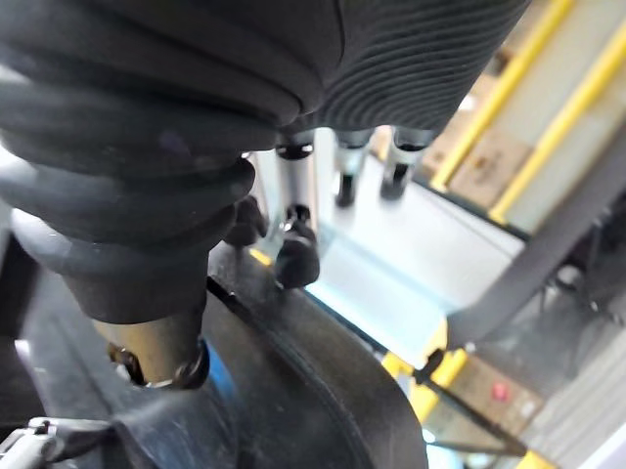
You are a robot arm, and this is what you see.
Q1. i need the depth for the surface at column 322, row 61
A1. 61 mm.

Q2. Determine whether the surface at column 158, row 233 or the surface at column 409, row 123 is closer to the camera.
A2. I'd say the surface at column 158, row 233.

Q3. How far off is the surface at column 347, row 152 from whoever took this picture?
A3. About 151 mm.

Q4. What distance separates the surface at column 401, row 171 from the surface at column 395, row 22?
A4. Best guess: 92 mm.

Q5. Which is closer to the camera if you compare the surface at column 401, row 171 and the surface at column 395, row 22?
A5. Should be the surface at column 395, row 22.

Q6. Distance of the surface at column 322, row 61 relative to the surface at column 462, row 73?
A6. Roughly 51 mm in a straight line.

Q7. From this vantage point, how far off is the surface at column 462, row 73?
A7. Maybe 87 mm.

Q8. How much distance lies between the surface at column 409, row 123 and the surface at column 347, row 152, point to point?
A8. approx 46 mm

